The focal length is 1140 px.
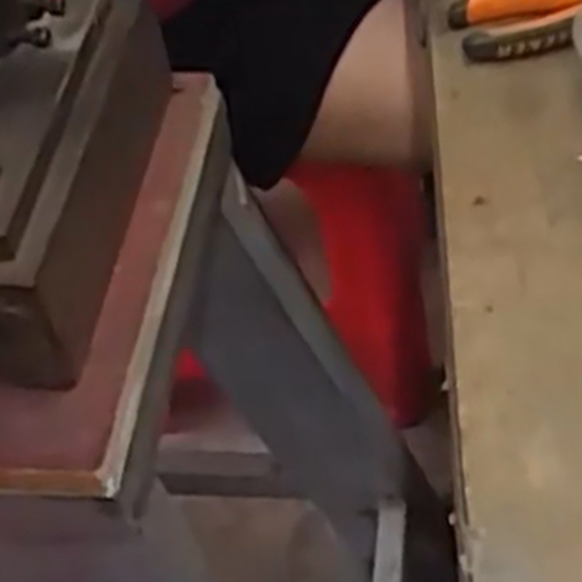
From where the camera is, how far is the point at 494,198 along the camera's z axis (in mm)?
577

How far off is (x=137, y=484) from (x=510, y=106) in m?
0.285

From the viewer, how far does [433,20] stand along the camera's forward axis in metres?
0.698

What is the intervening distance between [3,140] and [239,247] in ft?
0.856

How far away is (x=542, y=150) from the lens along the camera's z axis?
596 mm

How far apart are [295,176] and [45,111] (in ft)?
2.194

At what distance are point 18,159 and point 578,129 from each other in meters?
0.287

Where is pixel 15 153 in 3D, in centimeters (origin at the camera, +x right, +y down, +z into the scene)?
(-12.5, -6.3, 54.4)

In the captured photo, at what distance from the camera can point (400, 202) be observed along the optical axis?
4.032 ft

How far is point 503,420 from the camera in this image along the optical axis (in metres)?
0.488

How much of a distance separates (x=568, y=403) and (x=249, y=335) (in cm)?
36.0

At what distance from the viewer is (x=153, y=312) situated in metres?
0.615

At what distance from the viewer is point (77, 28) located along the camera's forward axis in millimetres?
619

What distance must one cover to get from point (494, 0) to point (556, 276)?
215mm

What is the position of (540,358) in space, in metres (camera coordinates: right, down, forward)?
(0.113, 0.031, 0.506)

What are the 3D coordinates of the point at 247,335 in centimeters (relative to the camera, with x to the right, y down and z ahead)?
(-2.9, 3.1, 81.5)

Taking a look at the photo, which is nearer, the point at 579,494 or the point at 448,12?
the point at 579,494

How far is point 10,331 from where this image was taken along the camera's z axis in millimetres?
550

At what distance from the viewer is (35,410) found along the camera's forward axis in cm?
56.8
